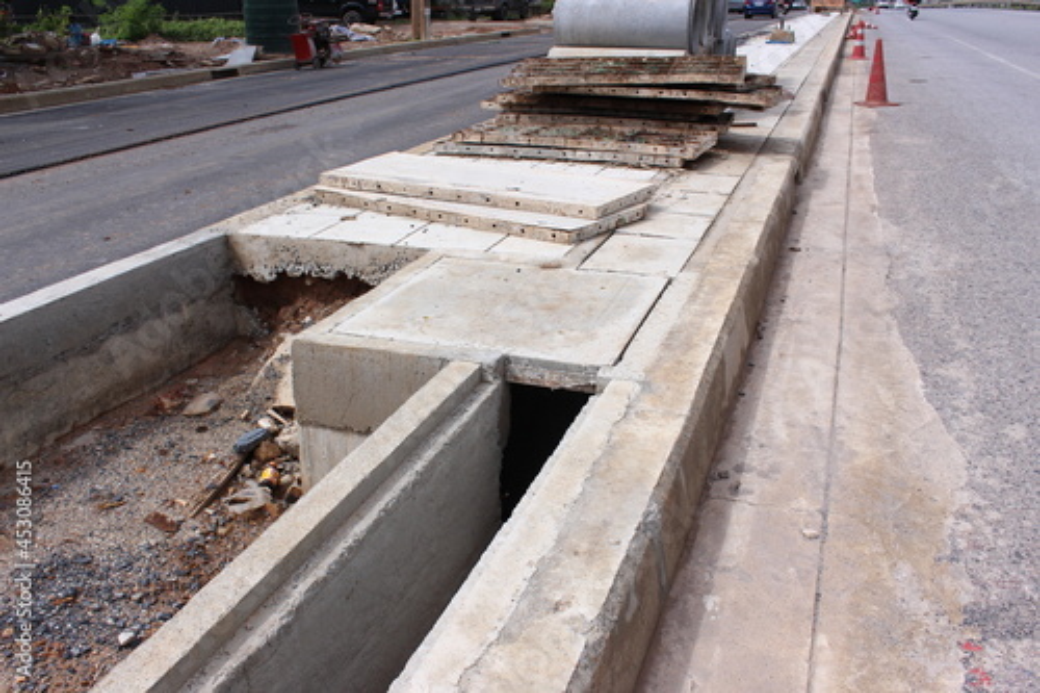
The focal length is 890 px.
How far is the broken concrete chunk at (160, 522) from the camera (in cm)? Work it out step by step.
Opposite edges: (147, 515), (178, 530)
Real size ≈ 17.3 cm
Apparent size = √((178 - 147)² + (530 - 515)²) = 34 px
Distance = focal length · real size / apparent size = 890 · 17.3 / 34 = 452.9 cm
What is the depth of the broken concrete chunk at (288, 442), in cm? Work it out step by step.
Opposite edges: (294, 422), (294, 458)
Real size ≈ 20.1 cm
Apparent size = 458 - 422 = 36 px
Distance = focal length · real size / apparent size = 890 · 20.1 / 36 = 496.9 cm
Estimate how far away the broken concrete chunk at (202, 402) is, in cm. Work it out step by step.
Opposite edges: (182, 414), (221, 396)
Real size ≈ 26.1 cm
Apparent size = √((221 - 182)² + (414 - 396)²) = 43 px
Distance = focal length · real size / apparent size = 890 · 26.1 / 43 = 540.2 cm
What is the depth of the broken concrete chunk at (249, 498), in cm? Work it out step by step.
Opposite edges: (227, 499), (272, 499)
Real size ≈ 23.6 cm
Apparent size = 272 - 227 = 45 px
Distance = focal length · real size / apparent size = 890 · 23.6 / 45 = 466.8 cm
